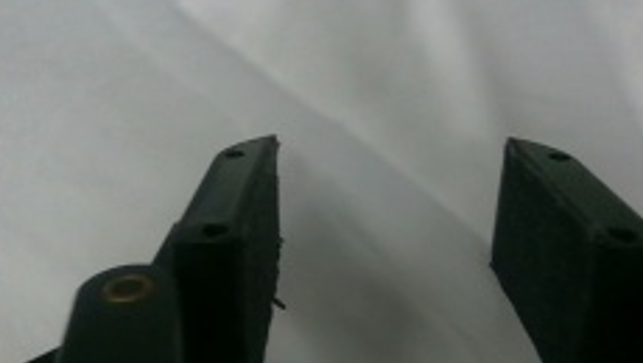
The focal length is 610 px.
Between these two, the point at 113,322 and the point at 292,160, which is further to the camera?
the point at 292,160

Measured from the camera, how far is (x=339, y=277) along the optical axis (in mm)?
142

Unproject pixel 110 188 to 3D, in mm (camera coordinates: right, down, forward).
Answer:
(-54, 2, 156)

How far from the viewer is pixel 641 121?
0.158 m

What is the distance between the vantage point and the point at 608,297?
0.073 meters

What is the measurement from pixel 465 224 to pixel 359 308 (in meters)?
0.033

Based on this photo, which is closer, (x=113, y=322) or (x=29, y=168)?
(x=113, y=322)

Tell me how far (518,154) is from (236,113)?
8.8cm

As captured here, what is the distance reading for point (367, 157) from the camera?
0.155m

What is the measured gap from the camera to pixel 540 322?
0.288ft

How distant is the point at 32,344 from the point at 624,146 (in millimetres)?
152

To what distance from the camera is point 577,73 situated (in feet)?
0.540

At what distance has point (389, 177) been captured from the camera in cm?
15.3

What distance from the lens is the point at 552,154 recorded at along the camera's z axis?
0.096 m

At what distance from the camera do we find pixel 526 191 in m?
0.092

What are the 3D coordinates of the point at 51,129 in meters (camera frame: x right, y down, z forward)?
(-0.073, -0.014, 0.165)

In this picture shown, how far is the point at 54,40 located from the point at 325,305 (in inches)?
4.45

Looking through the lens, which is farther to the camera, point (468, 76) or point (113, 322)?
point (468, 76)

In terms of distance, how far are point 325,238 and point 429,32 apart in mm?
69

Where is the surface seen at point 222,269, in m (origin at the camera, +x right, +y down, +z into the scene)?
(-0.011, 0.010, 0.071)

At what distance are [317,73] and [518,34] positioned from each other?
0.192 feet
